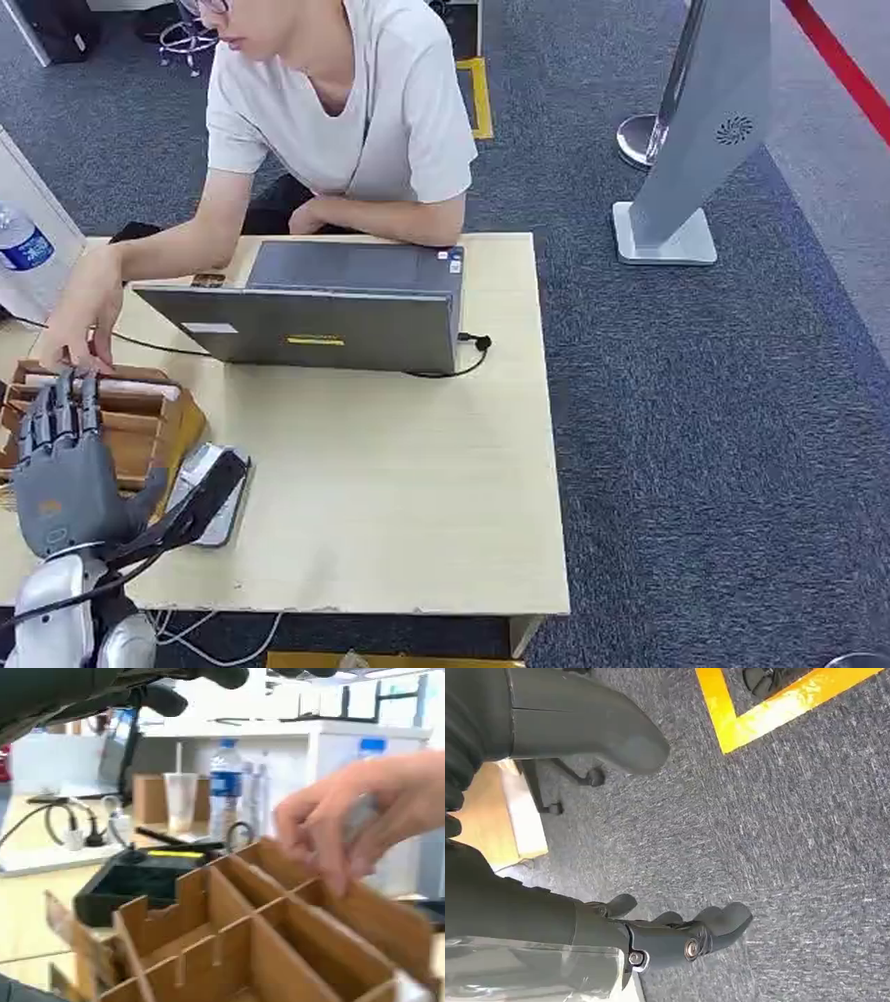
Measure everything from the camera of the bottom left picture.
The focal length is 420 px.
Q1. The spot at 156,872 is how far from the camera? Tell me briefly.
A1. Roughly 53.2 centimeters.

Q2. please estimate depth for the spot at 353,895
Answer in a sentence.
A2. It's roughly 24.9 centimeters from the lens.

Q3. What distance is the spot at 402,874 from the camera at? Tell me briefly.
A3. Roughly 60.4 centimeters from the viewpoint.

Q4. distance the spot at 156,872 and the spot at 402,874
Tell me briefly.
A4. Looks like 35.3 centimeters.

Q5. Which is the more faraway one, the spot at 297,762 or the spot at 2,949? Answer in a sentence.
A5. The farther one is the spot at 297,762.

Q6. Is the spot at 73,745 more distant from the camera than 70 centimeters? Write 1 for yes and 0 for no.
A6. 1

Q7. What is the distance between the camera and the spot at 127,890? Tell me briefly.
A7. Maybe 51.0 centimeters.

